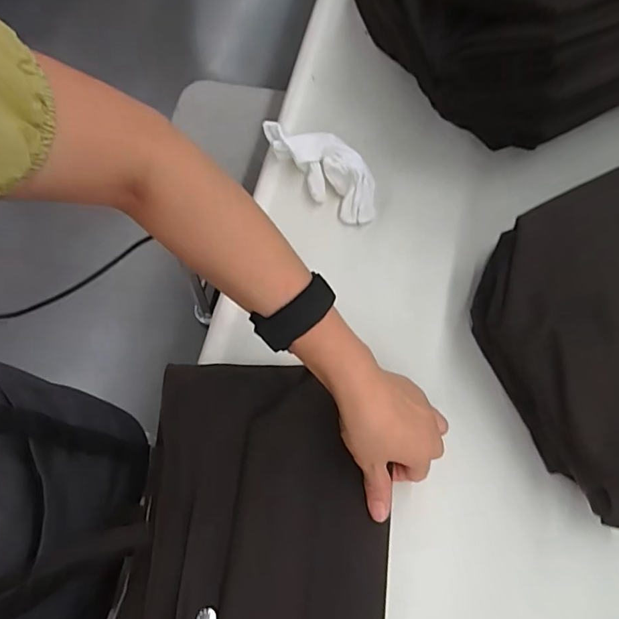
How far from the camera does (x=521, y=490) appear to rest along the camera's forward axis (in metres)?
0.447

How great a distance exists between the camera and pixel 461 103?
0.425 m

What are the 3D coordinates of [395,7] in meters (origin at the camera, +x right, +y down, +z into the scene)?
(0.087, -0.306, 0.481)

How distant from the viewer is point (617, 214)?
383mm

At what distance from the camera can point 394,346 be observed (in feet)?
1.583

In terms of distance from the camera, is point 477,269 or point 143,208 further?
point 477,269

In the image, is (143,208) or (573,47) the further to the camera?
(573,47)

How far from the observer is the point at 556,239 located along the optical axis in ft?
1.259

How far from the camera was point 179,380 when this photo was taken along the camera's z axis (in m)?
0.422

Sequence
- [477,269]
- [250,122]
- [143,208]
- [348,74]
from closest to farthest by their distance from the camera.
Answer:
[143,208]
[477,269]
[348,74]
[250,122]

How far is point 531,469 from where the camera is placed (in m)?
0.439

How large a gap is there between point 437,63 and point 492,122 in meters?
0.072

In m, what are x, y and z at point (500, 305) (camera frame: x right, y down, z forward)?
(0.166, -0.003, 0.411)

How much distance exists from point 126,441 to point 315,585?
0.330 meters

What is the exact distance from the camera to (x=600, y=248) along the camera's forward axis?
0.381 meters

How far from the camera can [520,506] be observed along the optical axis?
45.2 centimetres

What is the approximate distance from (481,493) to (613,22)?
0.430 metres

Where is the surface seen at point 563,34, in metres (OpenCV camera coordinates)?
(0.203, -0.220, 0.383)

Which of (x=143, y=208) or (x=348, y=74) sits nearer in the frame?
(x=143, y=208)

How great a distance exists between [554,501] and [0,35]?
1.706 feet

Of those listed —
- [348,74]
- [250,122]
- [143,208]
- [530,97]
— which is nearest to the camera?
[143,208]

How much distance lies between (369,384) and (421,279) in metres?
0.205

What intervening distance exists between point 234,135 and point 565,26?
0.746 metres
